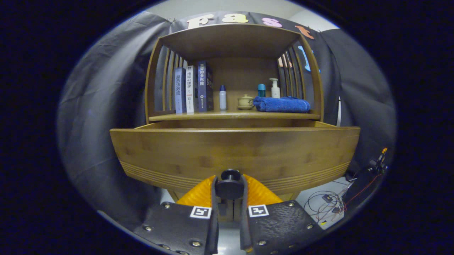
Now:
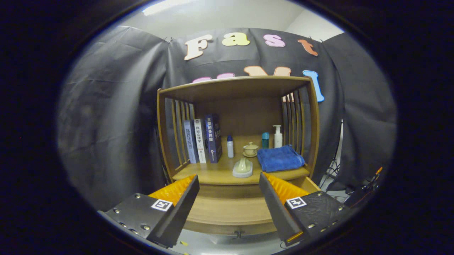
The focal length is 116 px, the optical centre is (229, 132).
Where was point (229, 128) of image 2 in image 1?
[222, 83]
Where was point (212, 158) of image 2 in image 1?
[201, 105]
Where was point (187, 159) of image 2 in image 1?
[172, 107]
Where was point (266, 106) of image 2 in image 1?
[262, 65]
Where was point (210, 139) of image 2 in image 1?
[201, 83]
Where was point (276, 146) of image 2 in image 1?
[274, 97]
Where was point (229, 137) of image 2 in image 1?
[222, 87]
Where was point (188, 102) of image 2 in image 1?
[182, 58]
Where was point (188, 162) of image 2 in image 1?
[172, 110]
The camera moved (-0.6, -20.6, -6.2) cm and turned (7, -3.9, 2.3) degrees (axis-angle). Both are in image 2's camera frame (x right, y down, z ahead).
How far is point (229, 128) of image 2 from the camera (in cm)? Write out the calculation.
Same point in image 1: (222, 83)
Lens distortion: too large to triangulate
Depth ≈ 68.2 cm
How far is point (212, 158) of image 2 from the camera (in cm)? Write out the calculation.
Same point in image 1: (201, 105)
Lens distortion: too large to triangulate
Depth ≈ 54.4 cm
